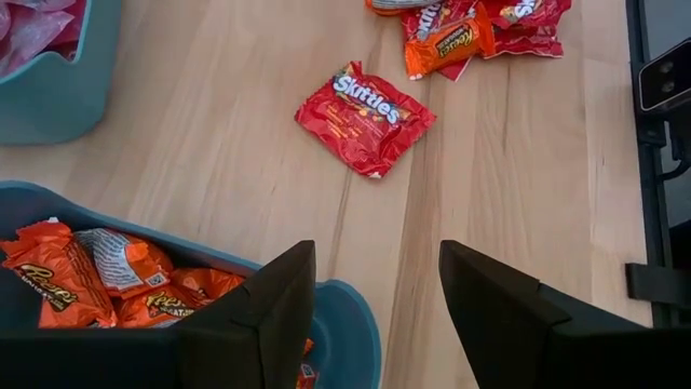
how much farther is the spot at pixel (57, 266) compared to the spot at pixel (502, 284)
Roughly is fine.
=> Roughly 0.11 meters.
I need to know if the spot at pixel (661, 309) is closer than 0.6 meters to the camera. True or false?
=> True.
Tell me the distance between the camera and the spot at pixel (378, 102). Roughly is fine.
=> Around 0.27 meters.
